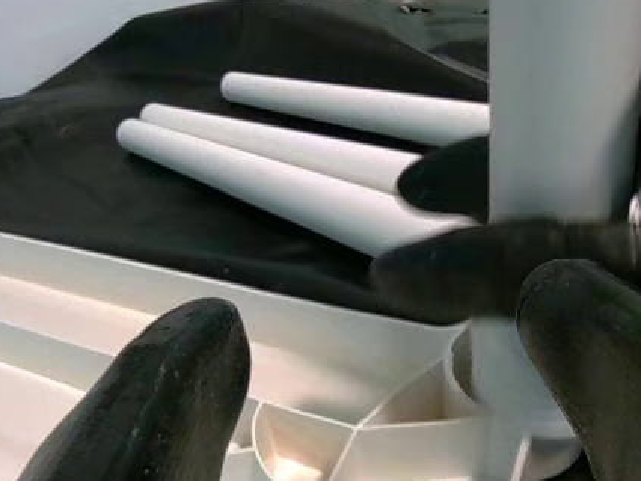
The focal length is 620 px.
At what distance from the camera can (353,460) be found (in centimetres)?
20.1

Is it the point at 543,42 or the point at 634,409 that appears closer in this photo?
the point at 634,409

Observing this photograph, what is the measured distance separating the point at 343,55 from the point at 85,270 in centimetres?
30.4

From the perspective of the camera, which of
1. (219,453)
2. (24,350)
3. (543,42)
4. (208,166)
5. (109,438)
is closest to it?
(109,438)

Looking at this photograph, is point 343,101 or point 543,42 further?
point 343,101

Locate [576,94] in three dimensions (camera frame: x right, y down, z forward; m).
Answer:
(0.058, -0.033, 0.136)

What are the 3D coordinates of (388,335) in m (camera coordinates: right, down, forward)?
(0.026, 0.036, 0.233)

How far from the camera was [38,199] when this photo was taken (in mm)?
417

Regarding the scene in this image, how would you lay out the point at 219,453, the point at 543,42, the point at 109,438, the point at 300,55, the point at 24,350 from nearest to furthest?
the point at 109,438
the point at 219,453
the point at 543,42
the point at 24,350
the point at 300,55

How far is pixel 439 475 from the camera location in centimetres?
19.6

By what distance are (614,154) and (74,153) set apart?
41.6 centimetres

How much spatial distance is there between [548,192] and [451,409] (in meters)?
0.092

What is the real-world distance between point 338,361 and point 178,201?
19.0 cm

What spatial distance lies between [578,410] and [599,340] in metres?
0.014

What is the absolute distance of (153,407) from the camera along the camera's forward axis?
0.068 metres

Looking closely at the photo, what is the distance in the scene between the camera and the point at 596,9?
0.127 meters

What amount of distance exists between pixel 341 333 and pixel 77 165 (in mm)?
294

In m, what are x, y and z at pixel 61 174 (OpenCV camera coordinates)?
(-0.186, -0.048, 0.442)

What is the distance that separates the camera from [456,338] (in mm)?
217

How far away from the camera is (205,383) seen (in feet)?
0.267

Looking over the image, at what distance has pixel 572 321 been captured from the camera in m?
0.087

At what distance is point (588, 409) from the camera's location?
0.083m

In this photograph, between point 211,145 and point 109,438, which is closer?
point 109,438
